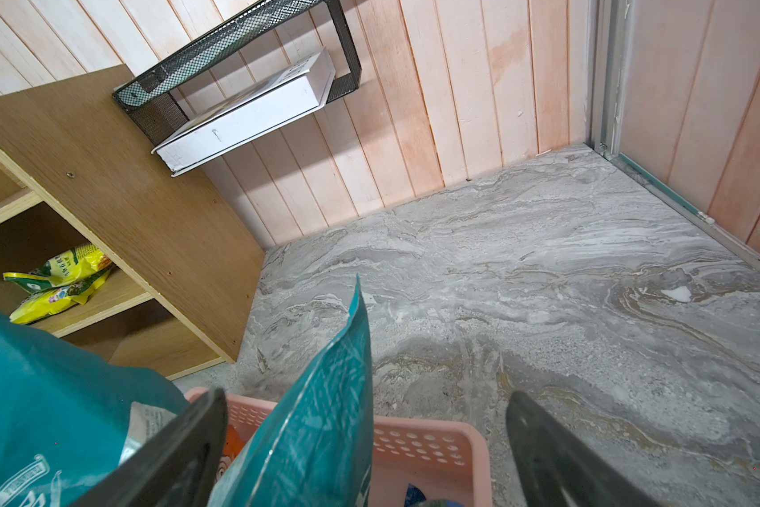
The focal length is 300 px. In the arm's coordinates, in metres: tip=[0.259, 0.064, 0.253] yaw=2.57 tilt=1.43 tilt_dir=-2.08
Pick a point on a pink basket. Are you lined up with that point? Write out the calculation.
Pink basket: pixel (431, 454)
Going straight down, the gripper lands: below the picture
Gap right in the picture ≈ -0.028 m
Gap up in the picture ≈ 0.062 m
Picture right, in the arm's axes = (cos(yaw), sin(yaw)) = (cos(2.57), sin(2.57)) = (-0.841, 0.541)
Picture up, in the arm's axes = (-sin(yaw), cos(yaw)) = (-0.541, -0.841)
Move = gap right · picture right + gap up · picture up = -0.028 · (-0.841, 0.541) + 0.062 · (-0.541, -0.841) = (-0.010, -0.067) m
Goal = tip + move = (0.259, 0.064) + (-0.010, -0.067) = (0.249, -0.003) m
Length of the move = √((-0.010)² + (-0.067)²) = 0.068 m
Lined up (within 0.02 m)? 0.068 ≥ 0.02, so no
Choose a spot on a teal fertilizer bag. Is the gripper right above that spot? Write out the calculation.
Teal fertilizer bag: pixel (54, 413)
Going straight down, the gripper lands: below the picture
Gap right in the picture ≈ -0.205 m
Gap up in the picture ≈ 0.037 m
Picture right, in the arm's axes = (cos(yaw), sin(yaw)) = (cos(2.57), sin(2.57)) = (-0.841, 0.541)
Picture up, in the arm's axes = (-sin(yaw), cos(yaw)) = (-0.541, -0.841)
Move = gap right · picture right + gap up · picture up = -0.205 · (-0.841, 0.541) + 0.037 · (-0.541, -0.841) = (0.152, -0.142) m
Goal = tip + move = (0.259, 0.064) + (0.152, -0.142) = (0.411, -0.078) m
Length of the move = √(0.152² + (-0.142)²) = 0.208 m
Lined up (within 0.02 m)? 0.208 ≥ 0.02, so no
